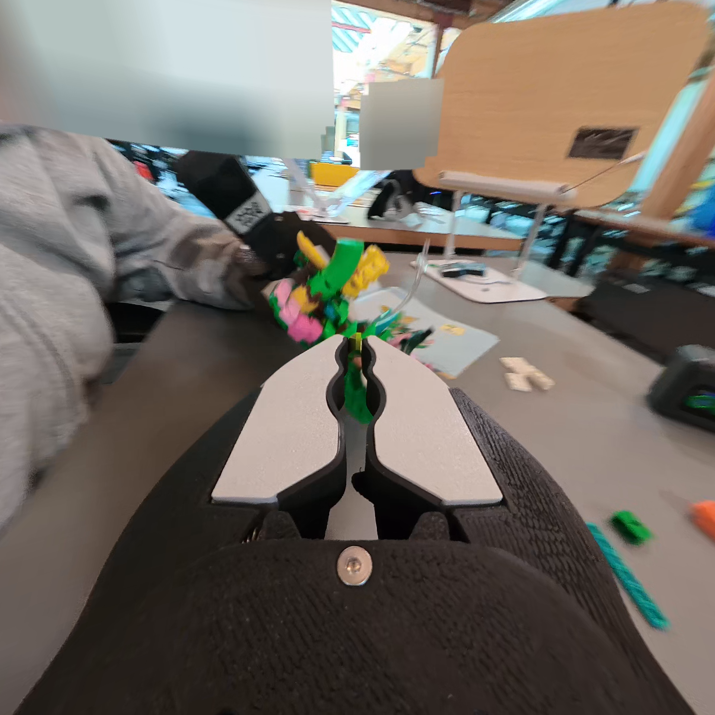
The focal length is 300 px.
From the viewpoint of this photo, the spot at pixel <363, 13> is 467.4 centimeters away.
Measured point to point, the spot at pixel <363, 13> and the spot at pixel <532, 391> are 695.2 centimeters apart.
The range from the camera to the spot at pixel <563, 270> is 210.4 centimeters.
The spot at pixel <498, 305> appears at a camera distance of 48.6 centimeters.
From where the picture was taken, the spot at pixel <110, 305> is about 37.3 centimeters away.
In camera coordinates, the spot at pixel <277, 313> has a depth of 16.4 centimeters.
